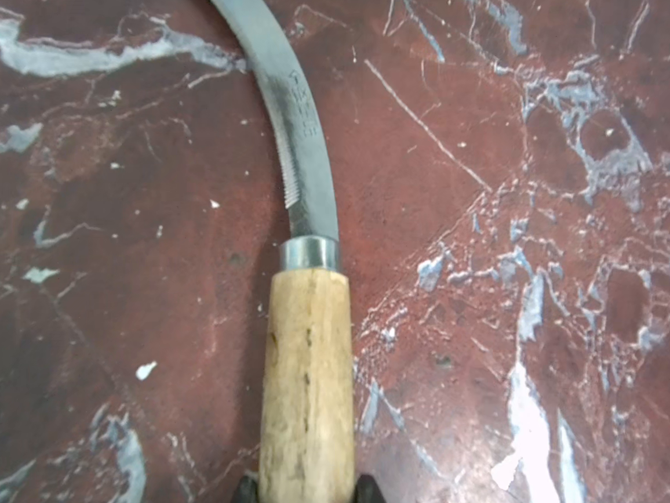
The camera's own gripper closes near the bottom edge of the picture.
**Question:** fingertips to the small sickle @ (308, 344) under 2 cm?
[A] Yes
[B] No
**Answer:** [B]

